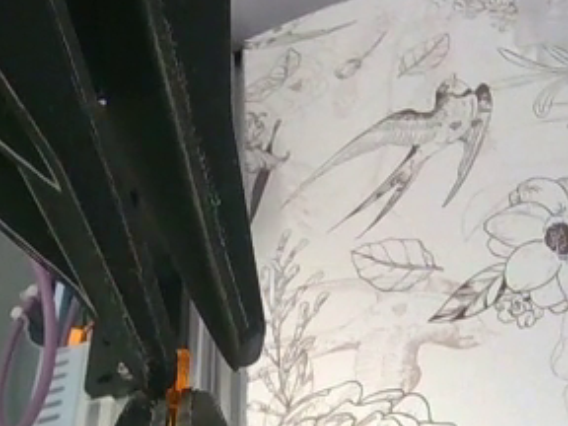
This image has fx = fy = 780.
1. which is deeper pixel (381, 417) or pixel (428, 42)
pixel (428, 42)
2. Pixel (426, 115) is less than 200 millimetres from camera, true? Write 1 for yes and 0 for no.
0
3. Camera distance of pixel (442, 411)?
397 millimetres
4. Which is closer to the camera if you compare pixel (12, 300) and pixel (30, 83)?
pixel (30, 83)
